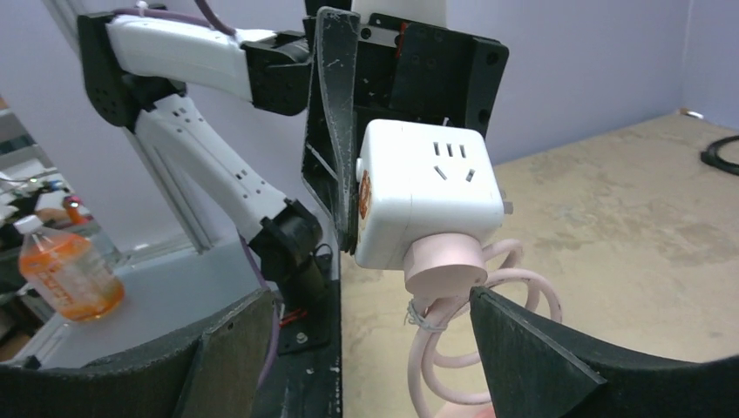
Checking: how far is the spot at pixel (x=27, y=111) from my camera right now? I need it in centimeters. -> Around 78.7 centimeters.
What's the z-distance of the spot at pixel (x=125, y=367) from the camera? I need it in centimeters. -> It's roughly 6.4 centimeters from the lens.
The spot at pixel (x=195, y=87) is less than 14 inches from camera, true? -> no
